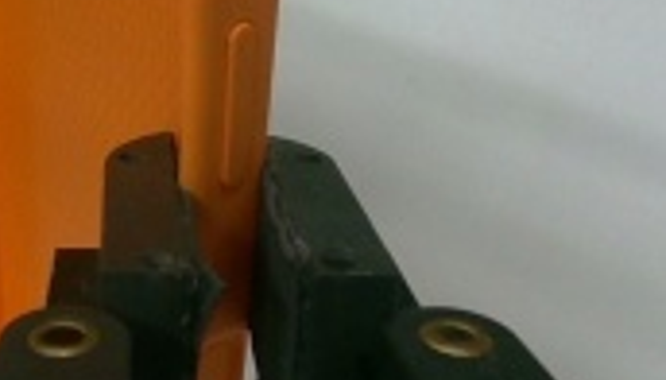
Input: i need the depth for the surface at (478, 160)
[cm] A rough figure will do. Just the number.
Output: 24
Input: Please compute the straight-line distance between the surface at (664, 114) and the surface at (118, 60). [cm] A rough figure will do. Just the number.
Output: 18
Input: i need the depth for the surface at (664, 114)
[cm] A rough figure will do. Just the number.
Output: 24
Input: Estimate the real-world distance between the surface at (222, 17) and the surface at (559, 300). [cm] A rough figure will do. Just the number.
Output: 16
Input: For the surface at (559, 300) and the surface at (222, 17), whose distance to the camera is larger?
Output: surface at (559, 300)
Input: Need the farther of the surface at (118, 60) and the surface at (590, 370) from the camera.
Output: surface at (590, 370)
